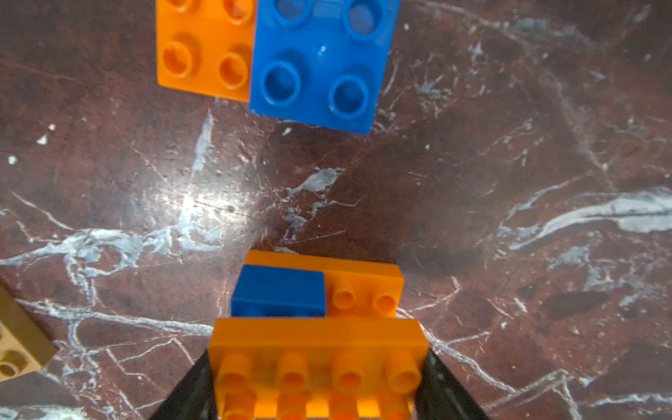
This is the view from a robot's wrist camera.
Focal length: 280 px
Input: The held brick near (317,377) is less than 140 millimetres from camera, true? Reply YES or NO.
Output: YES
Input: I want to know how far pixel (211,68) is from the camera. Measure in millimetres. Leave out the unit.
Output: 81
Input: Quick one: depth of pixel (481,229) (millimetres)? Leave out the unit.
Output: 123
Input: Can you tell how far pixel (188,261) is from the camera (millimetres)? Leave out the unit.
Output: 118
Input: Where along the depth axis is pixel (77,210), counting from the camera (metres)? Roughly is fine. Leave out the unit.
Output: 0.11
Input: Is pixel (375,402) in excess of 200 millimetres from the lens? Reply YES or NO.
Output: NO
